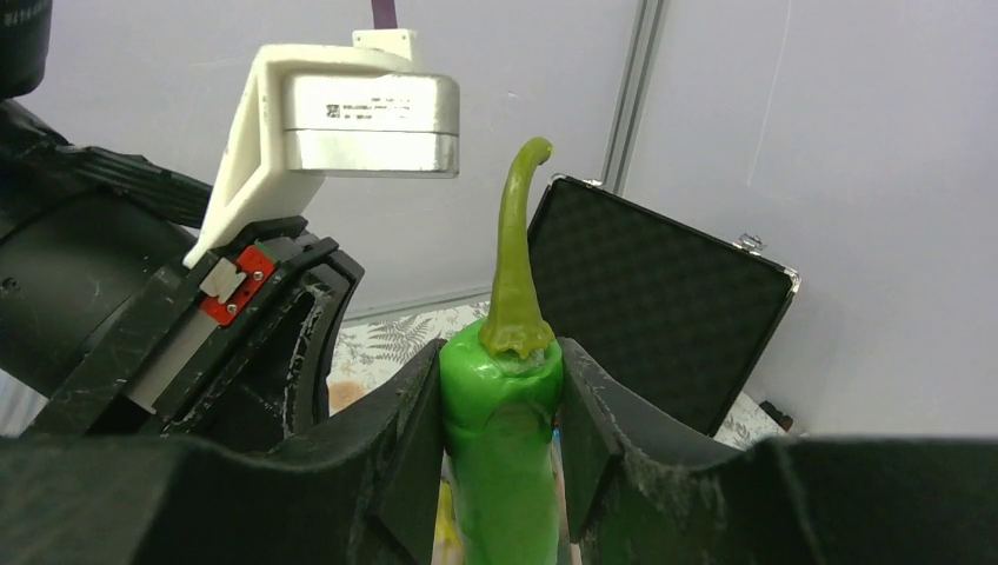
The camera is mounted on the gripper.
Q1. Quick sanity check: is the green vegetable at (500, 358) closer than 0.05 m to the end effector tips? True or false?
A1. True.

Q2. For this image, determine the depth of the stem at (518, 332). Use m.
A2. Roughly 0.116 m.

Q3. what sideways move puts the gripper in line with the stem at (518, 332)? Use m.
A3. 0.004 m to the right.

